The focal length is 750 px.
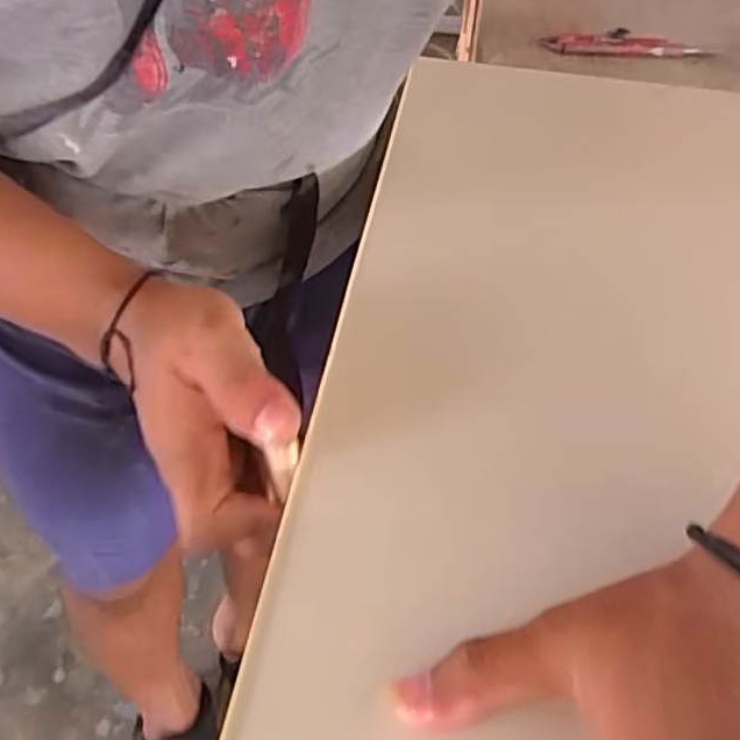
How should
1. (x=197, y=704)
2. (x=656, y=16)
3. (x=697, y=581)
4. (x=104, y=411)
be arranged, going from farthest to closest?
(x=197, y=704), (x=656, y=16), (x=104, y=411), (x=697, y=581)

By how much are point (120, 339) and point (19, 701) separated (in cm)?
92.9

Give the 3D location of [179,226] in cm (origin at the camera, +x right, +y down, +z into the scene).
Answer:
(-10.7, -8.3, 43.0)

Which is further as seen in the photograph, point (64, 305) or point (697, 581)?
point (64, 305)

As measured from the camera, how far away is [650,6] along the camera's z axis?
31.18 inches

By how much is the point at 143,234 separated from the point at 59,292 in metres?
0.10

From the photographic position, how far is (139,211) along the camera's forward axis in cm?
42.1

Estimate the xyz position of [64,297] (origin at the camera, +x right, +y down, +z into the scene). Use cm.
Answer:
(-13.4, -3.4, 34.3)

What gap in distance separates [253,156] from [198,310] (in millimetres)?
82

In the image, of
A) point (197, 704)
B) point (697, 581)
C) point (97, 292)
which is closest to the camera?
point (697, 581)

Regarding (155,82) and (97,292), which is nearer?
(155,82)

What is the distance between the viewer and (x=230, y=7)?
23.6cm

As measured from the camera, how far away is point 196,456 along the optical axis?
1.004 ft

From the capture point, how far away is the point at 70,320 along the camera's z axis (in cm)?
34.6

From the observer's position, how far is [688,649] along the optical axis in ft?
0.71

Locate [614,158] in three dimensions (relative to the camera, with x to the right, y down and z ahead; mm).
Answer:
(183, -159, 533)

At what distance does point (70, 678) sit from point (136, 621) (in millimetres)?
409

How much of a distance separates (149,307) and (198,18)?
13.1cm

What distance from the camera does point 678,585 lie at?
0.23m

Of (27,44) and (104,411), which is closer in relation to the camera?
(27,44)

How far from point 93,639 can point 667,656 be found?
2.231 feet

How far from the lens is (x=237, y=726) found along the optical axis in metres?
0.24

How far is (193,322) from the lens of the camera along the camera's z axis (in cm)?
30.5
